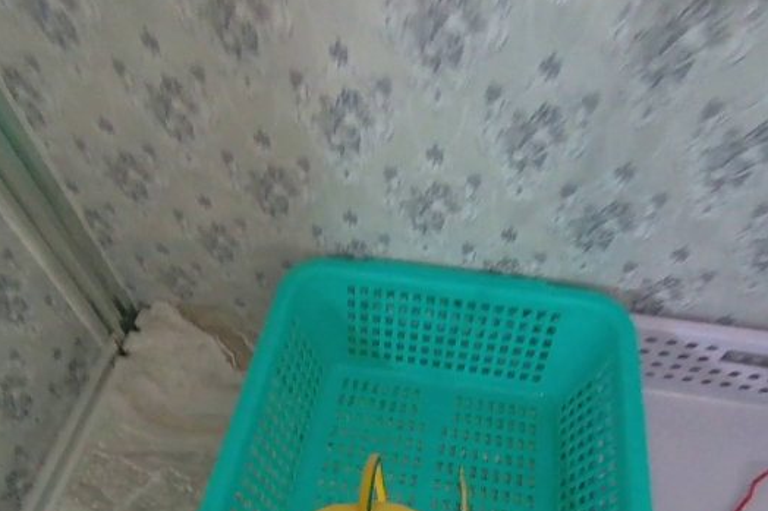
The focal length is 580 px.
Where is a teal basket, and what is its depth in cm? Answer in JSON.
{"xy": [437, 369], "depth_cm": 49.5}
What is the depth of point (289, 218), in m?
0.443
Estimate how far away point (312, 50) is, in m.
0.325
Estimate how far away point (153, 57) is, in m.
0.350
